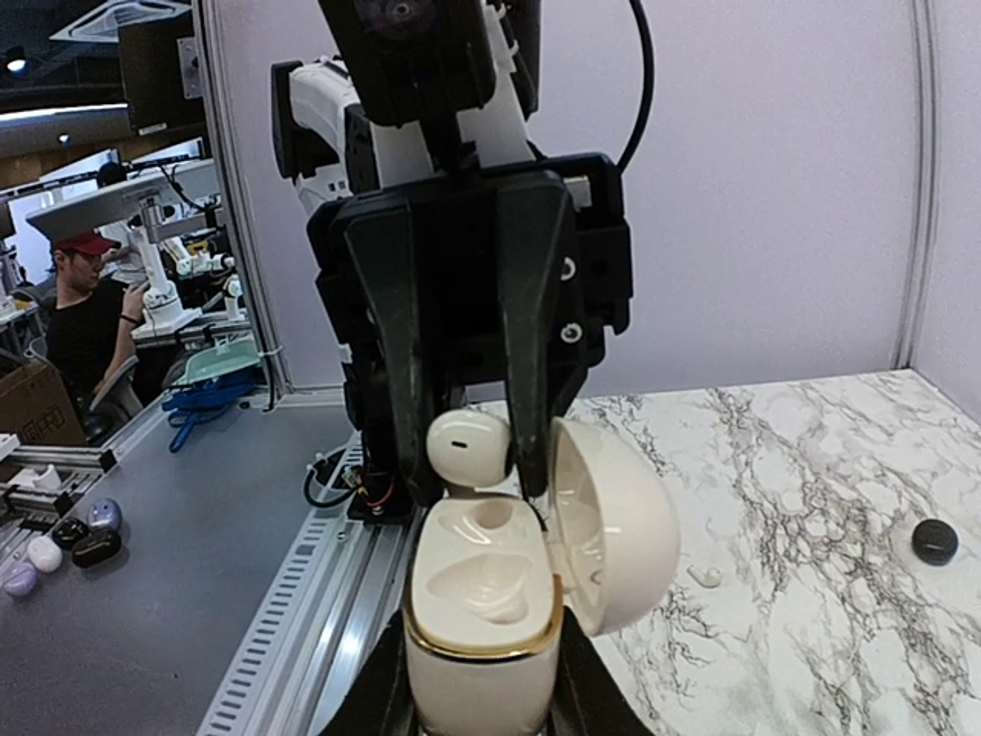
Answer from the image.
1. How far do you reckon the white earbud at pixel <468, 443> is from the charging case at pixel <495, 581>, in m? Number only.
0.032
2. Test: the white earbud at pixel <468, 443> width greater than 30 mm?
No.
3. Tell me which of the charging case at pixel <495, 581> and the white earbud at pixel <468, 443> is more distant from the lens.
white earbud
